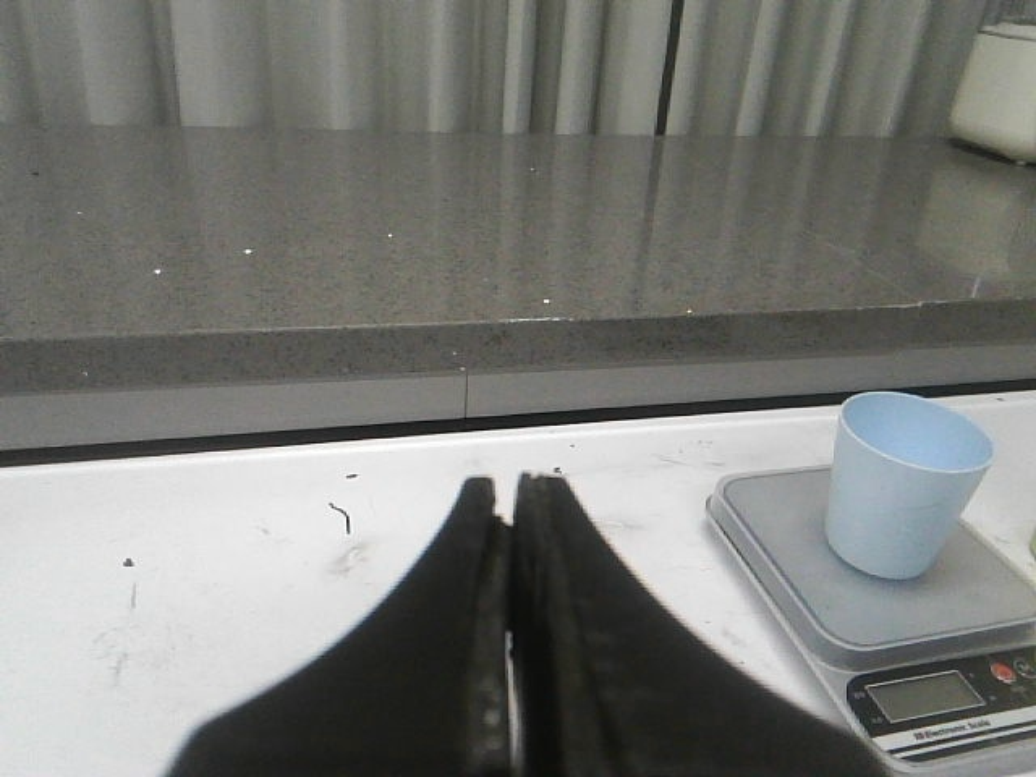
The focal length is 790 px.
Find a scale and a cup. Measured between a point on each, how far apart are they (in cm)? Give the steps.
Scale: at (923, 659), depth ≈ 41.3 cm
Cup: at (886, 468), depth ≈ 40.3 cm
Gap in the image plane ≈ 10.3 cm
Depth gap = 41.3 − 40.3 = 1.0 cm
Distance = √(gap in the image plane² + depth gap²) = √(10.3² + 1.0²) = 10.3 cm
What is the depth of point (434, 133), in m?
1.130
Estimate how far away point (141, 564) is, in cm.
47.6
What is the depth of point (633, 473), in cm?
58.5
